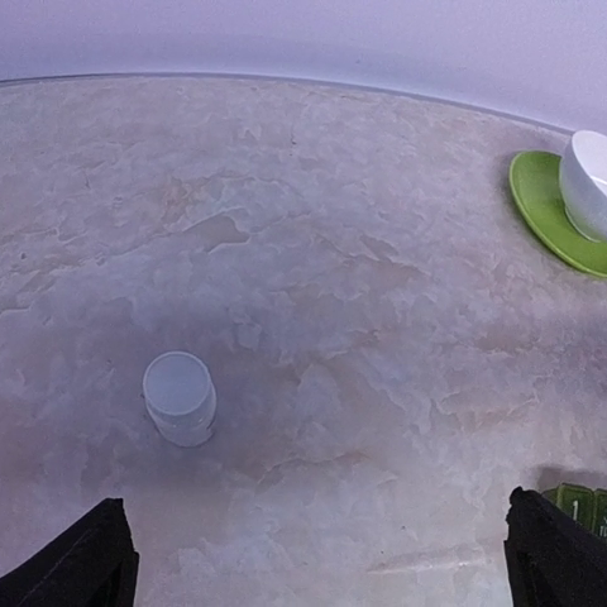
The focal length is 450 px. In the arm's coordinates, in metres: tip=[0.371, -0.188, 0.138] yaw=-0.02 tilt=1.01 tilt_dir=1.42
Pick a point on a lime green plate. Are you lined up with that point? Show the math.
Lime green plate: at (533, 170)
Spot straight below the gripper: (266, 537)
Gap right in the image: about 0.234 m
Gap up in the image: about 0.296 m
Image right, in the arm's axes = (cos(yaw), sin(yaw)) = (cos(-0.02), sin(-0.02)) = (1.000, -0.020)
Image up, in the arm's axes = (-sin(yaw), cos(yaw)) = (0.020, 1.000)
Move = gap right * image right + gap up * image up = 0.234 * (1.000, -0.020) + 0.296 * (0.020, 1.000) = (0.240, 0.291) m
New position = tip + move = (0.371, -0.188) + (0.240, 0.291) = (0.611, 0.103) m
Distance to move = sqrt(0.240^2 + 0.291^2) = 0.377 m
Lined up (within 0.02 m)? 0.377 >= 0.02, so no
